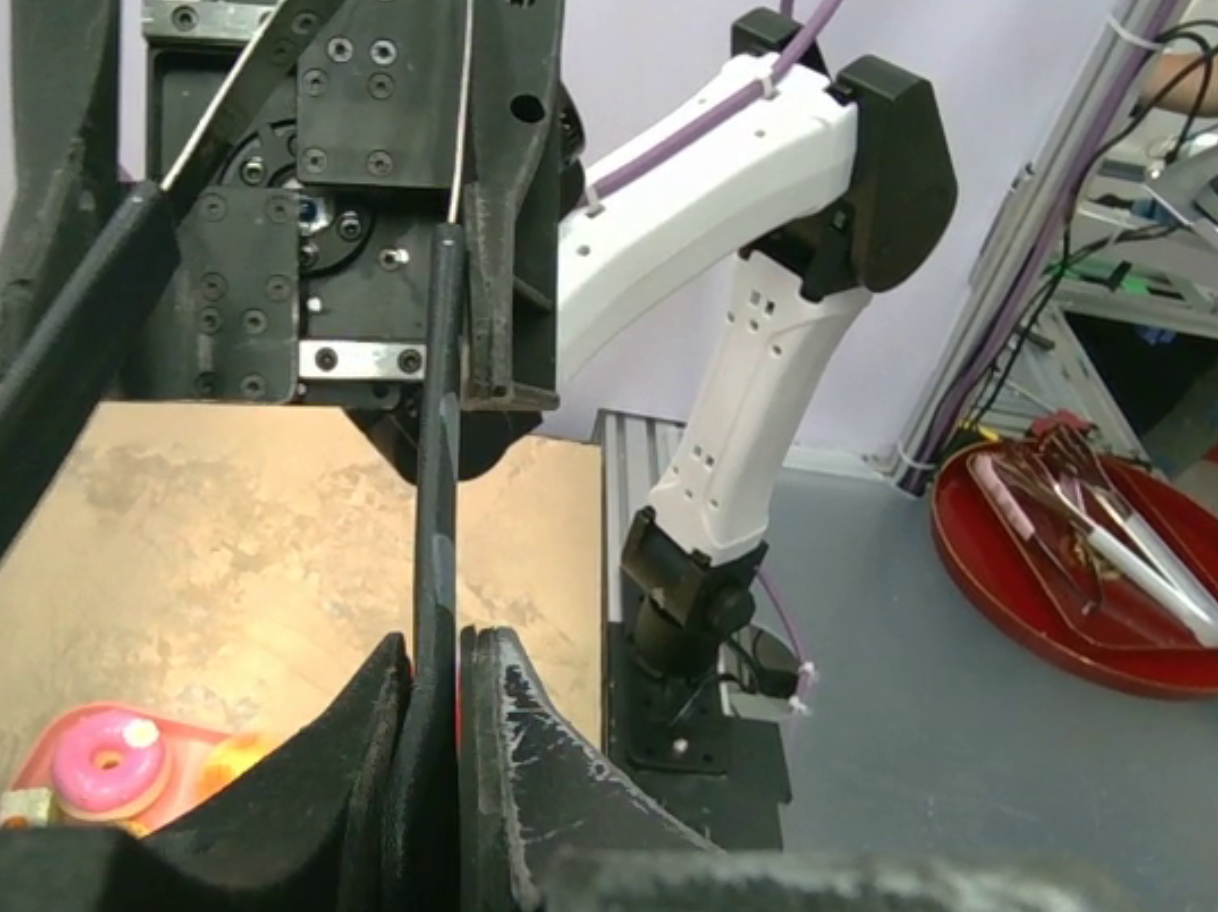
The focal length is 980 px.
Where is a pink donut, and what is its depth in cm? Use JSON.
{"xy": [112, 756], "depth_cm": 59.7}
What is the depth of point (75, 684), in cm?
64.8
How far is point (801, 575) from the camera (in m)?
0.822
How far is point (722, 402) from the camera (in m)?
0.552
